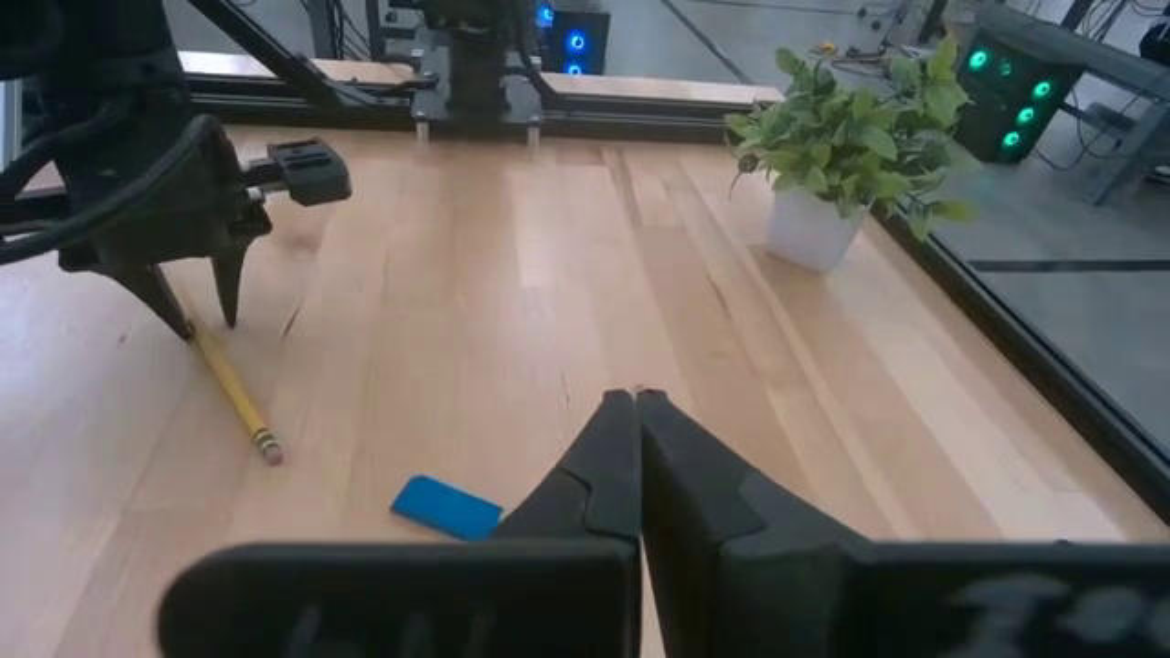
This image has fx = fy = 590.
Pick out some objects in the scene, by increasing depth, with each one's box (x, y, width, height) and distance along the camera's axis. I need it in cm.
- blue eraser: [391, 475, 112, 66]; 27.8 cm
- potted green plant: [726, 37, 243, 234]; 38.6 cm

